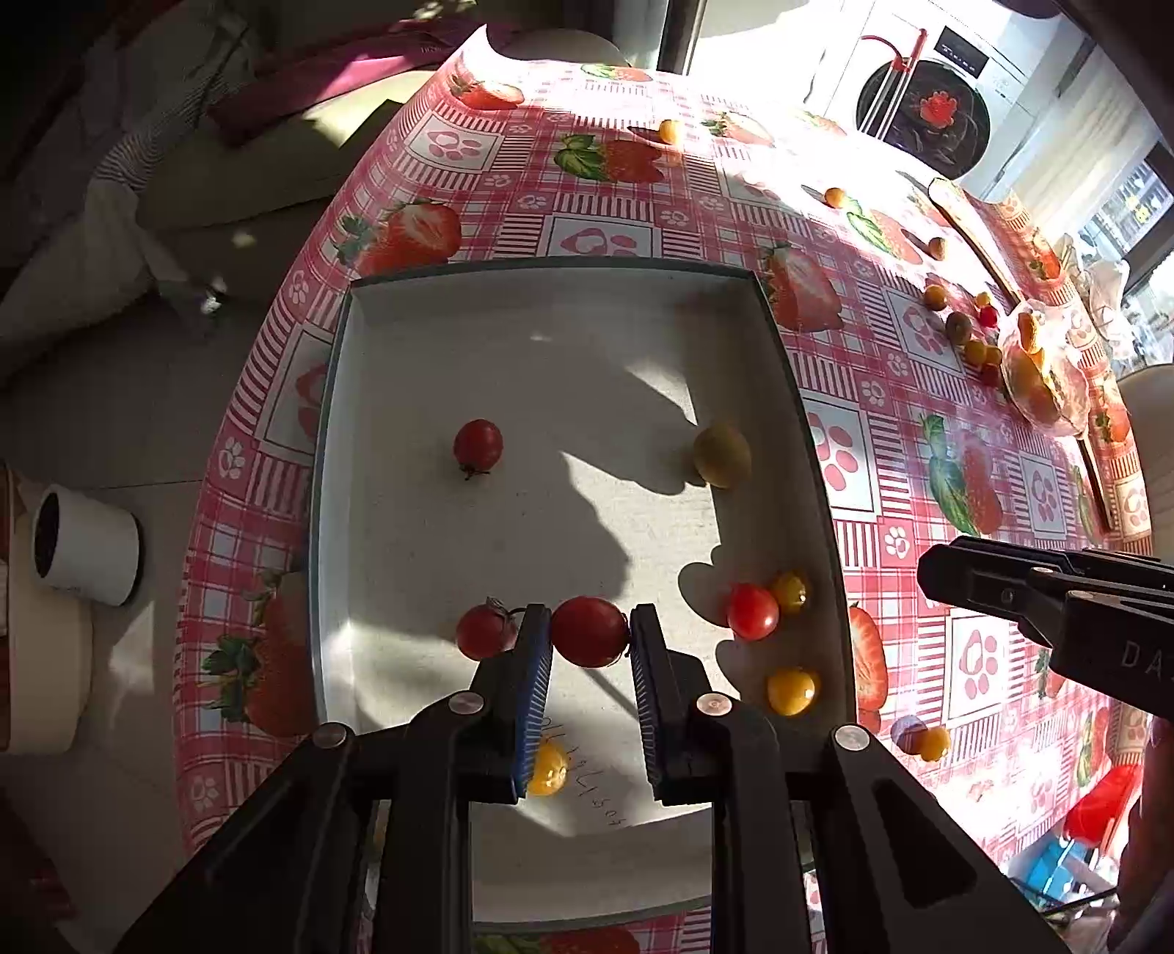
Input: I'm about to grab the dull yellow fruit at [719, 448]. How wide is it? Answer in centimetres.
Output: About 2.6 cm.
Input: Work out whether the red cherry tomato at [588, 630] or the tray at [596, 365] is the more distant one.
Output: The tray.
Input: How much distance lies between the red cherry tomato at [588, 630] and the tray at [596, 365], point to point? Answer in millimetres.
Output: About 145 mm.
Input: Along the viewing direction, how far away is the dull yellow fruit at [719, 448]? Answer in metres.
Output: About 0.188 m.
